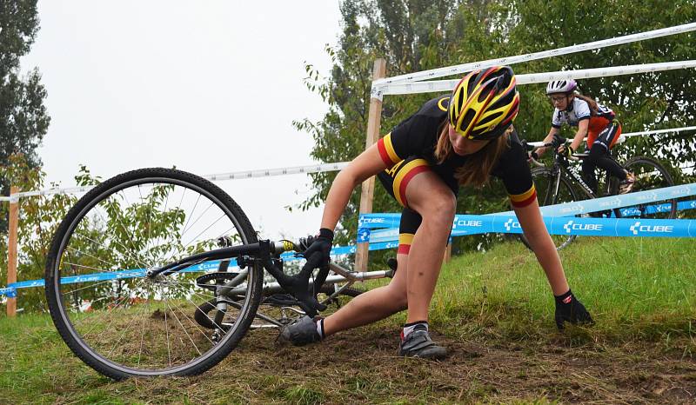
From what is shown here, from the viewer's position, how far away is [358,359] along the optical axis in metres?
3.88

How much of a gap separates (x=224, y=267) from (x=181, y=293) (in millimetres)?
290

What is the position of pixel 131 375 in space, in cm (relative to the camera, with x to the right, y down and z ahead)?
(-107, 85, 372)

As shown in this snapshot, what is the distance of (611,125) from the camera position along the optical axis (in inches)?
325

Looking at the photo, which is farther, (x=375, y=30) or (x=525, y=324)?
(x=375, y=30)

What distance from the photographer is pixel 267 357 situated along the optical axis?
13.5 ft

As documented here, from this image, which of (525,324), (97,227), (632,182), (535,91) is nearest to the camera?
(525,324)

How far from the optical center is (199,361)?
374 cm

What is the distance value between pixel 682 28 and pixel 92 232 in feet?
16.5

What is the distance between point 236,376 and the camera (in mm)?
3646

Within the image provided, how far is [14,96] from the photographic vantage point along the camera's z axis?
36.1m

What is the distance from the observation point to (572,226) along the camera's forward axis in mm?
6414

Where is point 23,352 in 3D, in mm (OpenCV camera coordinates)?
(-2293, 1062, 5332)

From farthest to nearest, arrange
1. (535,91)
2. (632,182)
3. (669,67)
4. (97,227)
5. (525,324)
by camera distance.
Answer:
1. (535,91)
2. (632,182)
3. (669,67)
4. (97,227)
5. (525,324)

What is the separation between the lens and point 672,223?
5.62 m

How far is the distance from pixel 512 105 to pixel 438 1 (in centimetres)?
3881

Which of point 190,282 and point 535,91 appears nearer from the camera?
point 190,282

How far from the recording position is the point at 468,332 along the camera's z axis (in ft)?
14.5

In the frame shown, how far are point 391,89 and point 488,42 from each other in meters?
10.8

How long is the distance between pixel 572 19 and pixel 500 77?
13.7m

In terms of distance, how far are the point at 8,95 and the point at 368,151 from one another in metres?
36.4

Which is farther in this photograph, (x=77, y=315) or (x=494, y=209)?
(x=494, y=209)

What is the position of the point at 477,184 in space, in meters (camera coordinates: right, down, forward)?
(0.62, -0.09, 3.64)
